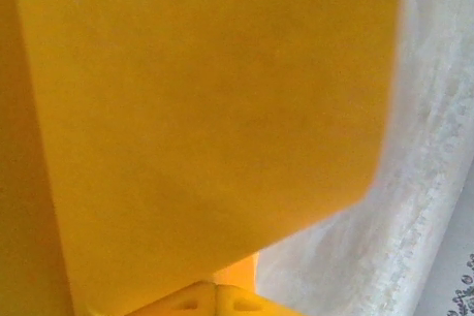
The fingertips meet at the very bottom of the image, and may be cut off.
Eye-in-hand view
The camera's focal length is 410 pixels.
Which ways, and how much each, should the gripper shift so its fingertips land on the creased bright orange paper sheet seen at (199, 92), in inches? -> left by 0.1in; up by 2.0in; forward by 0.0in
